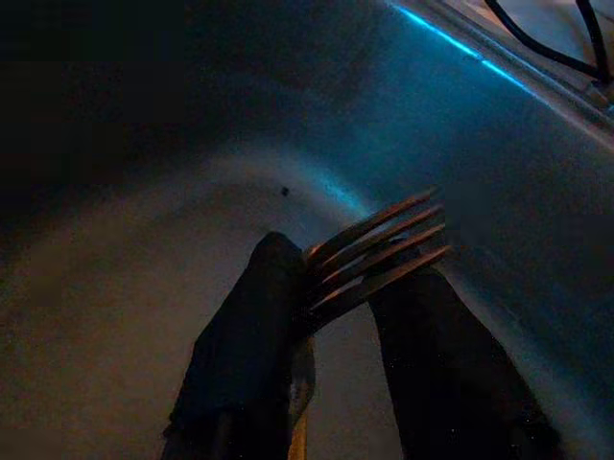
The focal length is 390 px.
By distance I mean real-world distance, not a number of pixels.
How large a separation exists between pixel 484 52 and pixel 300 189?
168 millimetres

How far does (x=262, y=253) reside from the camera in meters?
0.087

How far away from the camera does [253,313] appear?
0.065 meters

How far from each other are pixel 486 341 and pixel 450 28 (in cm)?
25.7

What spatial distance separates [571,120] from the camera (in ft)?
0.785

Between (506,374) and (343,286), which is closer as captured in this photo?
(506,374)

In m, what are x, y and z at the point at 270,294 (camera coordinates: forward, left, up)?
(0.070, 0.007, -0.013)

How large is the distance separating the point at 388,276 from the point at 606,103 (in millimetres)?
266

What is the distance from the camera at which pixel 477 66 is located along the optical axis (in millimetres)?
255

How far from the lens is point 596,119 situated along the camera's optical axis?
0.241 m

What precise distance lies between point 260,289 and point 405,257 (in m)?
0.029

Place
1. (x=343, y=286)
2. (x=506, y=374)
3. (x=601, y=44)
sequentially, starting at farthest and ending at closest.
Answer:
(x=601, y=44), (x=343, y=286), (x=506, y=374)

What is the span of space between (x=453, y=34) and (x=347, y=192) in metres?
0.139

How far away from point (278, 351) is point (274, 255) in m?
0.027

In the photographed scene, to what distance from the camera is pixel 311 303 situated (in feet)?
0.267

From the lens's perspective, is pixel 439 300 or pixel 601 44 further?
pixel 601 44

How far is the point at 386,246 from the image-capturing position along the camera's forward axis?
79mm

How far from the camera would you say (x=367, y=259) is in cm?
7.9

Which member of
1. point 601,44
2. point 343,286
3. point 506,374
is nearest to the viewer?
point 506,374

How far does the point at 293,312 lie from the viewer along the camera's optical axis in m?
0.071

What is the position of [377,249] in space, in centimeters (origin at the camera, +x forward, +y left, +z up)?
(8.0, -1.5, -0.5)

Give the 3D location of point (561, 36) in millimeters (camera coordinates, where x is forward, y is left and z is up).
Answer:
(282, -189, 139)
